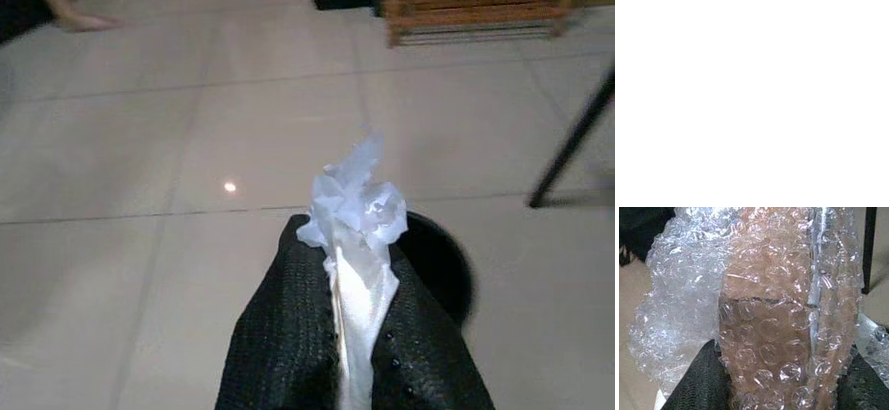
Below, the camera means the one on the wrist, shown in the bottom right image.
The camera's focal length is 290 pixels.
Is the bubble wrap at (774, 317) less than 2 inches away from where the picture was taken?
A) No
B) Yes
A

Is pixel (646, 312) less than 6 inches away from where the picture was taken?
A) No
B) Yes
B

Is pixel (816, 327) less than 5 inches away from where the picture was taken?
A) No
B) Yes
B

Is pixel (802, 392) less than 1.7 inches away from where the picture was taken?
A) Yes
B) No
B

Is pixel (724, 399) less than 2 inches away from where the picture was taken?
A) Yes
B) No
B

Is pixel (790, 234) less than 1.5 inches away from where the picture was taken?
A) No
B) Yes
A

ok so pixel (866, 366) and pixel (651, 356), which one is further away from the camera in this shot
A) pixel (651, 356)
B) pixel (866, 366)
A

